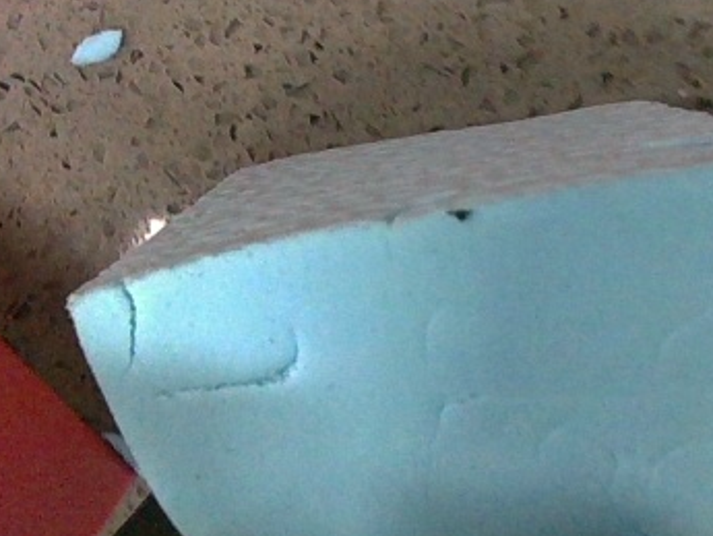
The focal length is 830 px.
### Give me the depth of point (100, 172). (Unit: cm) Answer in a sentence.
It's roughly 12.5 centimeters from the lens.

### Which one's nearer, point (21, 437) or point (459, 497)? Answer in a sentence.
Point (459, 497) is nearer.

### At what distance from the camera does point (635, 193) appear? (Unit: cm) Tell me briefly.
About 6.0 centimeters from the camera.

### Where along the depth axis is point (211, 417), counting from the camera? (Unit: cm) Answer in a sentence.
It's about 6.8 centimeters away.

